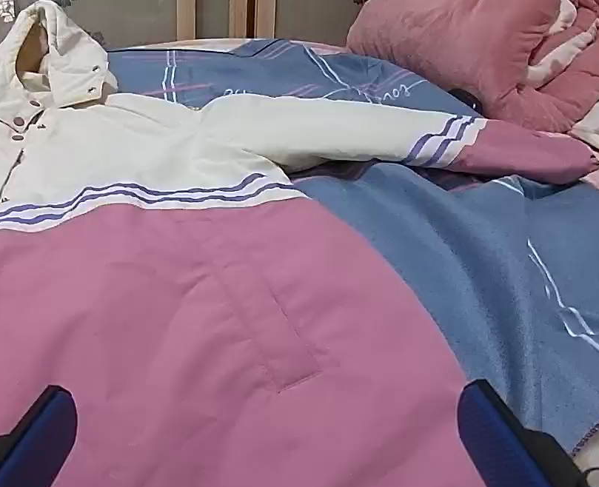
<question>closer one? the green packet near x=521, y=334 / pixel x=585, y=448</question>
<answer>Can't see any green packet</answer>
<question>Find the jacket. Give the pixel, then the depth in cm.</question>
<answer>x=99, y=309, 21 centimetres</answer>
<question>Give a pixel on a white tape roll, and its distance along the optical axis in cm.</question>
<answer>Not in view</answer>
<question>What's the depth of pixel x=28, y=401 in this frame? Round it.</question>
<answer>About 16 centimetres</answer>
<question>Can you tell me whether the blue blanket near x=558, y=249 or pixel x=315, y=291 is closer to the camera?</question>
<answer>Pixel x=315, y=291</answer>
